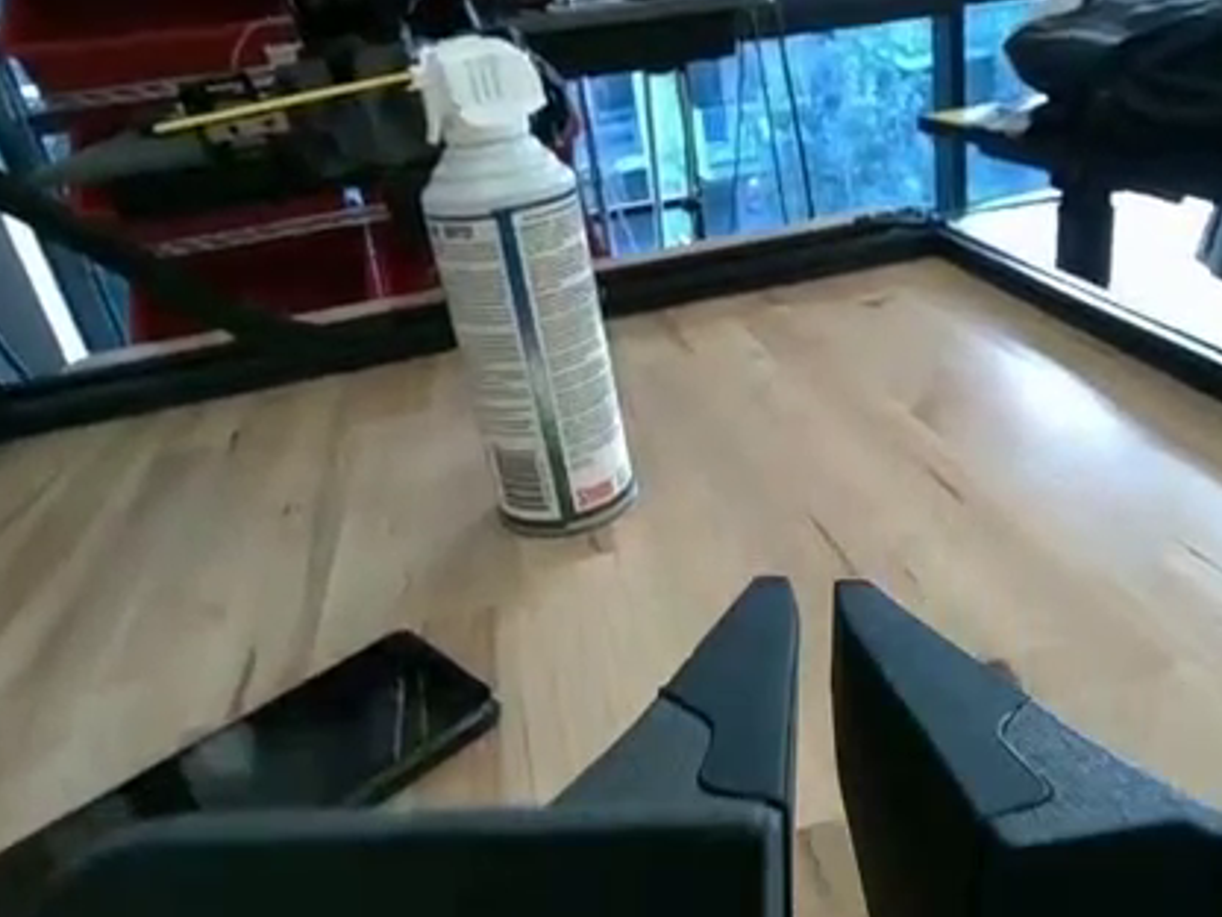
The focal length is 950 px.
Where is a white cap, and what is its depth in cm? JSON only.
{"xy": [477, 74], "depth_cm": 38.2}
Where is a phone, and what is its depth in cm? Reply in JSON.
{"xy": [351, 736], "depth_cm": 32.4}
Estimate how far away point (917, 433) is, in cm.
49.2
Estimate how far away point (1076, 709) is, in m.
0.305
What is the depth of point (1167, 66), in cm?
115.5
